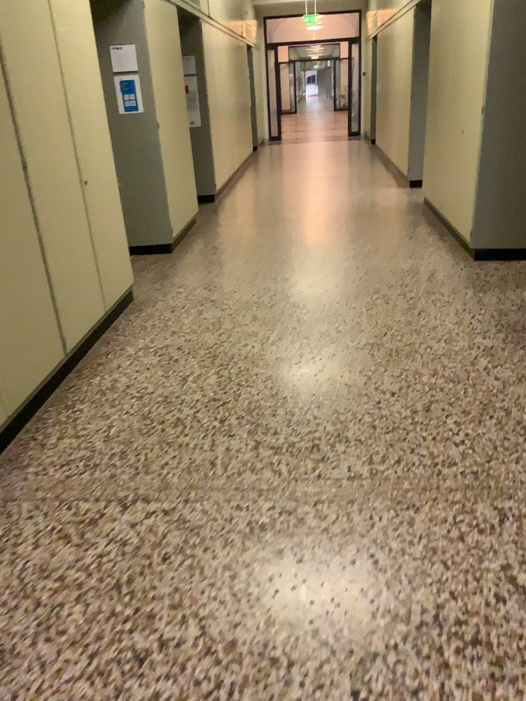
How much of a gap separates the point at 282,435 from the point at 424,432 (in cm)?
63

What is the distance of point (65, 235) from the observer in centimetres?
316

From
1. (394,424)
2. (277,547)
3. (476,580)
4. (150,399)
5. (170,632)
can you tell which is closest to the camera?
(170,632)

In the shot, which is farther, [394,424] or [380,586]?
[394,424]

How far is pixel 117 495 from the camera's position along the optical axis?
2264 mm

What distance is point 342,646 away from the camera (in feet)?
5.28

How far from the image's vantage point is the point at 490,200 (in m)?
4.48

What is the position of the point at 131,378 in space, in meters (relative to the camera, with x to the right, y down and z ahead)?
(-0.72, 0.19, 3.19)

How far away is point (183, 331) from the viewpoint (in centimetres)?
378

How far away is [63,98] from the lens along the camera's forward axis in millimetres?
3180

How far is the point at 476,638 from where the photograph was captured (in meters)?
1.61

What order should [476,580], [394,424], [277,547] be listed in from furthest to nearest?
[394,424] → [277,547] → [476,580]

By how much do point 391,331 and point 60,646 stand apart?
99.9 inches

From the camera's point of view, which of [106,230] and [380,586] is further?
[106,230]

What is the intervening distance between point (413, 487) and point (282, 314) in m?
1.93

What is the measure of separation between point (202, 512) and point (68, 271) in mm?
1676

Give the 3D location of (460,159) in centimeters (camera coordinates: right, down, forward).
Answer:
(170, -157, 496)

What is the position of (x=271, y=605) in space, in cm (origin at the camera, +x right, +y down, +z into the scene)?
(3, 79, 175)

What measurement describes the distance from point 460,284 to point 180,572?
3.17m

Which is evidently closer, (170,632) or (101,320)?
(170,632)

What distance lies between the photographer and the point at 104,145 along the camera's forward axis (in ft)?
12.7

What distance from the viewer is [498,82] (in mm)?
4207

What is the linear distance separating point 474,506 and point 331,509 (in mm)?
510
